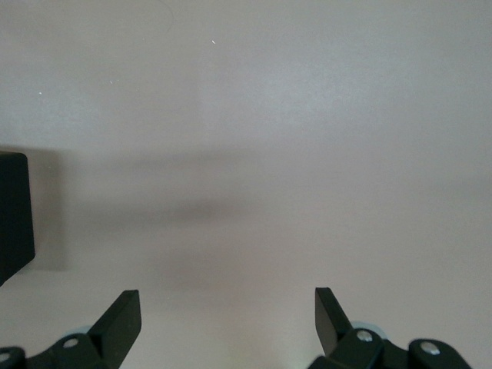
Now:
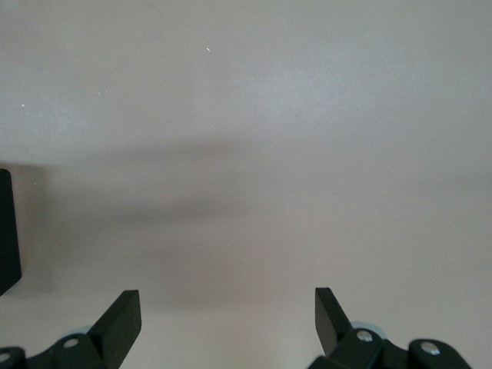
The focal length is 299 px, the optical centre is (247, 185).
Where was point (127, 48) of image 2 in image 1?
[139, 40]
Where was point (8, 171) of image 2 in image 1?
[24, 155]
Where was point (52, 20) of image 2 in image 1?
[69, 14]
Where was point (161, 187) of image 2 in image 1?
[167, 171]
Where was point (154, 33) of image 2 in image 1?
[163, 26]
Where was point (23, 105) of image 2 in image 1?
[40, 93]
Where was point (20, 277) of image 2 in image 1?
[34, 255]
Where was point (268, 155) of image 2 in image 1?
[269, 142]
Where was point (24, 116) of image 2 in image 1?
[41, 103]
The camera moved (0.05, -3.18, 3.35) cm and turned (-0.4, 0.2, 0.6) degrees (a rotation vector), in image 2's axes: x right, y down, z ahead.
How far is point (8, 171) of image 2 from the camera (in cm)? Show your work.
In image 1: (24, 155)
Lens distortion: small
With the camera's turn undone = (24, 155) rotated by (0.4, -0.2, -0.6) degrees = (22, 155)
Shift in y = 155 - 171 = -16 px
Pixels from centre = 155 - 185 = -30 px
Depth = (focal length * move down - pixels from centre * move ahead) / shift = (299 * (-3.18) - (-30) * 3.35) / (-16) = (-950.82 - (-100.5)) / (-16) = -850.32 / (-16) = 53.1 cm
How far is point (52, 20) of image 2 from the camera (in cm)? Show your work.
In image 1: (69, 14)
Lens distortion: small
With the camera's turn undone = (69, 14) rotated by (0.4, -0.2, -0.6) degrees = (65, 13)
Shift in x = 65 - 52 = 13 px
Pixels from centre = 65 - 247 = -182 px
Depth = (focal length * move right - pixels from centre * move ahead) / shift = (299 * 0.05 - (-182) * 3.35) / 13 = (14.95 - (-609.7)) / 13 = 624.65 / 13 = 48.0 cm
